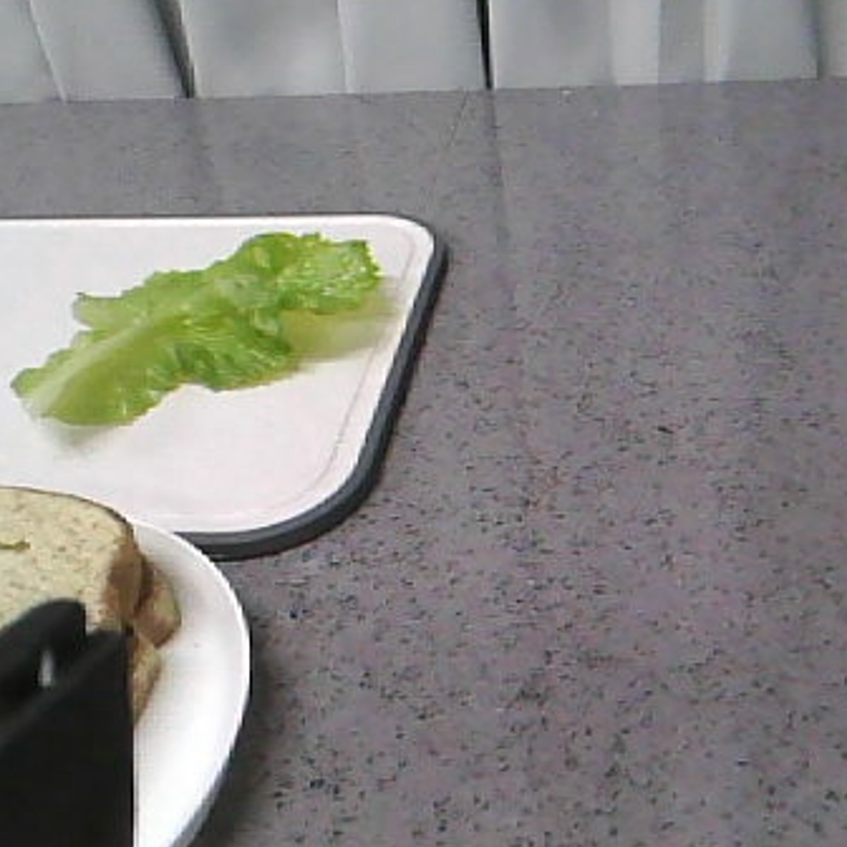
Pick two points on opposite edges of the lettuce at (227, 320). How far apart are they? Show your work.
Physical size ~ 15.1 cm
Edges: (15, 392), (378, 270)
Size in the image = sqrt((378 - 15)**2 + (392 - 270)**2) = 383 px
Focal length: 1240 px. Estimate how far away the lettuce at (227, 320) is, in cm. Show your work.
Depth = focal length * physical size / size in the image = 1240 * 15.1 / 383 = 48.9 cm
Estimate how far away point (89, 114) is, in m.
0.791
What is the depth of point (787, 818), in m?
0.319
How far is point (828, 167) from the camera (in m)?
0.649
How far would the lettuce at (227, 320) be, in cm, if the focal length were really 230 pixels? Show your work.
Depth = focal length * physical size / size in the image = 230 * 15.1 / 383 = 9.1 cm
